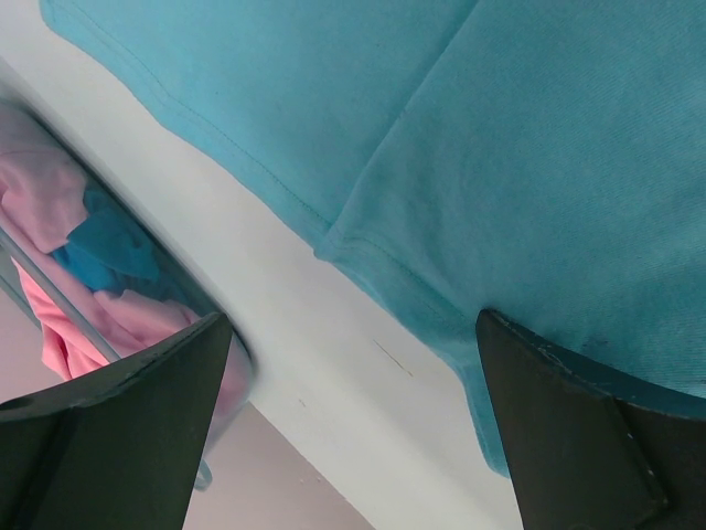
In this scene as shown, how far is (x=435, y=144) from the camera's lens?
126mm

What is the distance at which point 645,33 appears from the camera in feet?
0.271

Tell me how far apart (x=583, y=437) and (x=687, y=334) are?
0.050 m

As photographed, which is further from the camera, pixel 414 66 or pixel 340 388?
pixel 340 388

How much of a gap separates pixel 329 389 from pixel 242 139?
0.529 ft

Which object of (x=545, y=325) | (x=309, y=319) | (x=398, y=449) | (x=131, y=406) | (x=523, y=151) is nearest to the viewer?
(x=131, y=406)

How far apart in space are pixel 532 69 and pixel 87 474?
0.120 m

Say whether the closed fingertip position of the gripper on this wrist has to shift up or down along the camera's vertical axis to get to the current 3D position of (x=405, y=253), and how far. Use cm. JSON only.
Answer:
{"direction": "up", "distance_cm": 2.3}

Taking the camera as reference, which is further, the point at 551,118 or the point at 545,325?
the point at 545,325

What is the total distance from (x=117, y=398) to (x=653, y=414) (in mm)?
89

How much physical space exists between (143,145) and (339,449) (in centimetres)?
24.7

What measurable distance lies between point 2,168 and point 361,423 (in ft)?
0.928

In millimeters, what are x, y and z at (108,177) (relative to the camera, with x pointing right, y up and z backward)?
(-173, 64, -298)

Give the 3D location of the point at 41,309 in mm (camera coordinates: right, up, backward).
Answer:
(-234, -31, -317)

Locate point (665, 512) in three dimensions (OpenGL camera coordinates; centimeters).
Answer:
(4.6, -3.6, -6.4)

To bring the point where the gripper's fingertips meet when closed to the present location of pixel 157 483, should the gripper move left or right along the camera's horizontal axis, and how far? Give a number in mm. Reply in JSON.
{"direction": "left", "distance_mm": 43}

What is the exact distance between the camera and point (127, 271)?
28.5 cm

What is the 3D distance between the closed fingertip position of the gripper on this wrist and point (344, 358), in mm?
91

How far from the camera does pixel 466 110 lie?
11.4cm

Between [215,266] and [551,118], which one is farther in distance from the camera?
[215,266]

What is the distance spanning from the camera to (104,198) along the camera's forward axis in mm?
299

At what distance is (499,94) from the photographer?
0.348 ft

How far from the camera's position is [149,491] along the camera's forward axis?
92 millimetres

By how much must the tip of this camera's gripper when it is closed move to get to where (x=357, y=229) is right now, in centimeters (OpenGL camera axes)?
(0.2, 3.3, -1.8)

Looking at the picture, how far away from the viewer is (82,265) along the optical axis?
29.1cm

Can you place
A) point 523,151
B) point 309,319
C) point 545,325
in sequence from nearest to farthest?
1. point 523,151
2. point 545,325
3. point 309,319

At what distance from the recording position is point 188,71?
17.7cm
